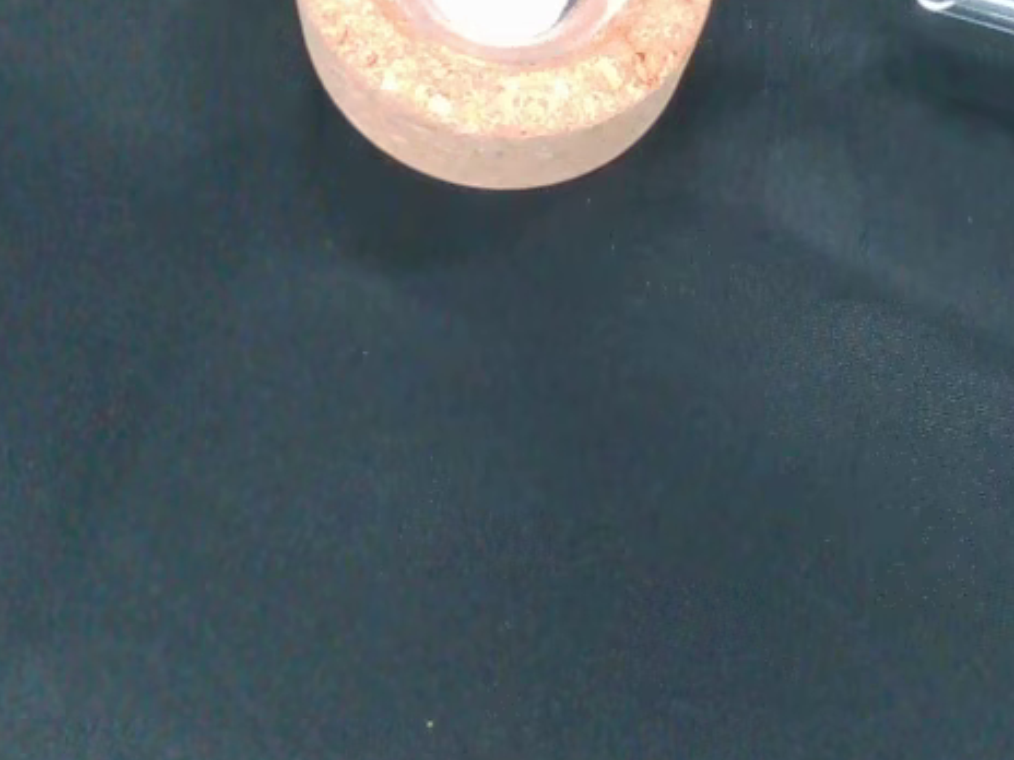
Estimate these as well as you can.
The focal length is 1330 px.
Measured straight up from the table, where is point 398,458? 0 mm
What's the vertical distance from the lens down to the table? 247 mm
